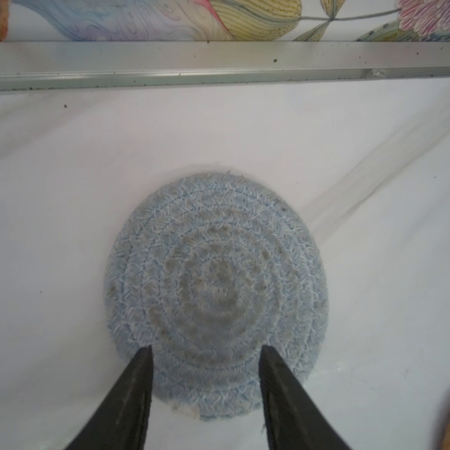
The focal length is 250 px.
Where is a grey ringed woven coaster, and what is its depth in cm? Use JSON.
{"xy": [215, 283], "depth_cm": 12.2}
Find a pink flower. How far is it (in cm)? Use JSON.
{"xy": [429, 16], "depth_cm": 18.5}
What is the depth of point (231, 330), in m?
0.119
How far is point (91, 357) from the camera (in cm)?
10.8
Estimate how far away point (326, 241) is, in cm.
13.6
